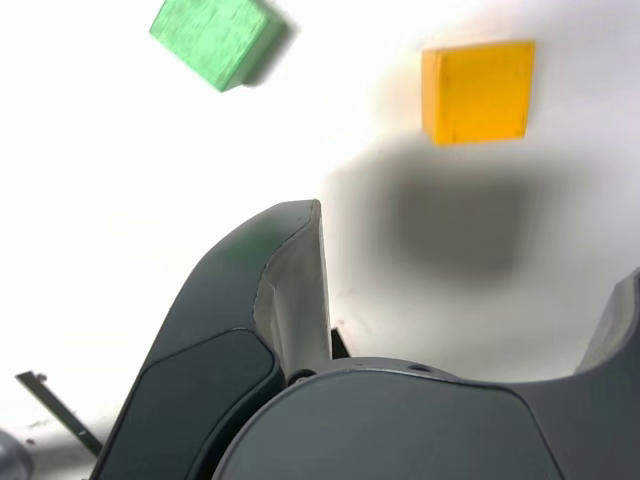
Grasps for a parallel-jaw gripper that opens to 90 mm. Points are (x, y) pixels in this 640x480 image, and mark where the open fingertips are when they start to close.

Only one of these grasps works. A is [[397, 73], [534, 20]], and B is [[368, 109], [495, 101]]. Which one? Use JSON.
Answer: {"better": "A", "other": "finger_hits_object"}

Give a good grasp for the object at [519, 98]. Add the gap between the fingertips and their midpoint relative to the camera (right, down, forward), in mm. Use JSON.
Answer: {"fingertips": [[401, 95], [532, 83]], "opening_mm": 65, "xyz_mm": [76, -77, 197]}

